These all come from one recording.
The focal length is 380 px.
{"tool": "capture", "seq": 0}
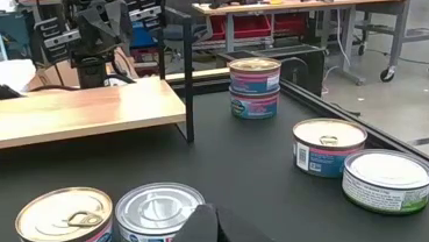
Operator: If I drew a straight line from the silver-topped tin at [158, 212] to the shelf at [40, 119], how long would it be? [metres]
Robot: 0.299 meters
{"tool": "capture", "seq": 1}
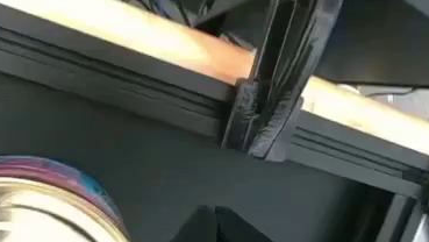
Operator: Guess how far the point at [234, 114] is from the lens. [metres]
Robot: 0.128 meters
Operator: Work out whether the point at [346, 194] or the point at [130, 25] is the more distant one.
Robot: the point at [346, 194]
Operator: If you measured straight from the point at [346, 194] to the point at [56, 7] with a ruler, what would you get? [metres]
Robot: 0.142 meters
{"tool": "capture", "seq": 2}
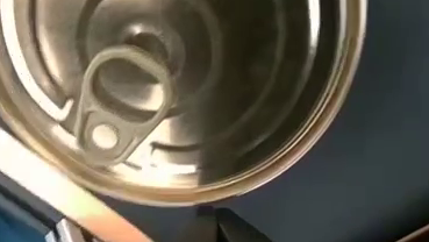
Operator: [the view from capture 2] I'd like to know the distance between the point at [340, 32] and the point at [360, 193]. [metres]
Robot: 0.063 meters
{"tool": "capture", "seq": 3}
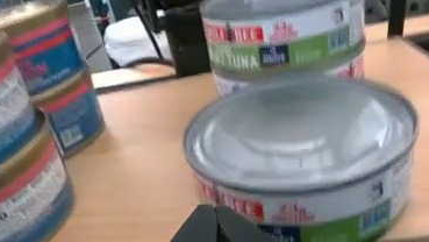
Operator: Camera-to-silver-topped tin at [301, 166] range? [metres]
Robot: 0.128 meters
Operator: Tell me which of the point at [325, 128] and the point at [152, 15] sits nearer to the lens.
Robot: the point at [325, 128]
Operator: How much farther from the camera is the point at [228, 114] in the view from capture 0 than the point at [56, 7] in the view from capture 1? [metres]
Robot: 0.543 meters
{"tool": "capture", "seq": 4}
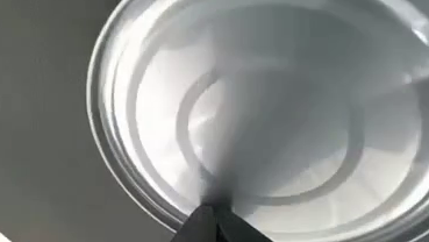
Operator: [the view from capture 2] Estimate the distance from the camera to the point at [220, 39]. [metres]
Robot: 0.121 meters
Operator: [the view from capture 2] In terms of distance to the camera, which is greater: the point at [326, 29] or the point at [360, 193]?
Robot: the point at [360, 193]
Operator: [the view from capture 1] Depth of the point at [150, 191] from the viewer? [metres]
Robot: 0.147 meters
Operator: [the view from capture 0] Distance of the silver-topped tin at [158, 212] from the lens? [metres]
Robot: 0.340 meters
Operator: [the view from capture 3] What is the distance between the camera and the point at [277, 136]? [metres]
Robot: 0.146 meters
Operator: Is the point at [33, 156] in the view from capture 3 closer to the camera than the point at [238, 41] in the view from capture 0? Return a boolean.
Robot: true
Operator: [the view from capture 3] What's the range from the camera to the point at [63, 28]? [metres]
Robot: 0.222 meters
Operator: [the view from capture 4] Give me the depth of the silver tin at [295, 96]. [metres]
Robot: 0.105 meters
